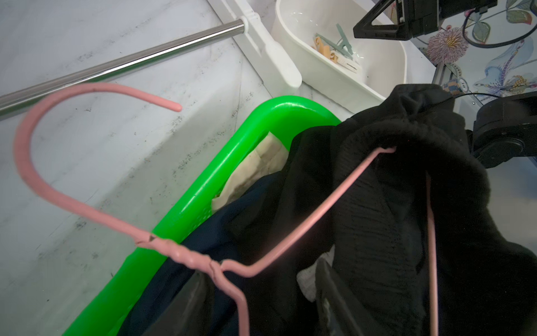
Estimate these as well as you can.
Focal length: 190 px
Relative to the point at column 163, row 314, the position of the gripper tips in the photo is higher.
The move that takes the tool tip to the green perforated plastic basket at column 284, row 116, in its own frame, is 18 millimetres right, 43 millimetres up and 124 millimetres forward.
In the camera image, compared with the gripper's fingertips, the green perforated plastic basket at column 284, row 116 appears higher.
